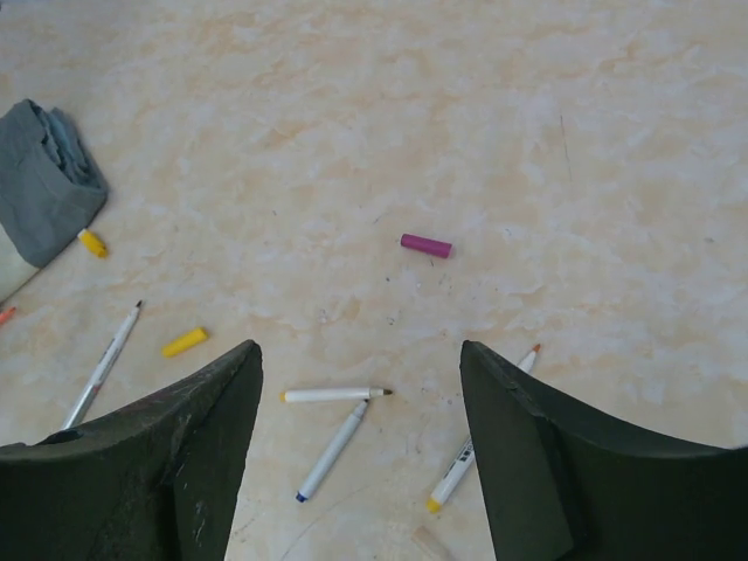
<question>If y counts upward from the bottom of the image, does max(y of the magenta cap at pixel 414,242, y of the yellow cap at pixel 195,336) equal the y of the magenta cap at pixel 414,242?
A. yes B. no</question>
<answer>A.</answer>
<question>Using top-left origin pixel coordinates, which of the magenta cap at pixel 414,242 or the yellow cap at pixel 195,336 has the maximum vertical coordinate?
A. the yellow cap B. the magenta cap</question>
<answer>A.</answer>
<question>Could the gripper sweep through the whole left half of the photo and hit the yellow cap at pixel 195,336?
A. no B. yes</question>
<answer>B.</answer>
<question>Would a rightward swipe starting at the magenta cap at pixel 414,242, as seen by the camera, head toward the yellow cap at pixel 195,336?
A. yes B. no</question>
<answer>B.</answer>
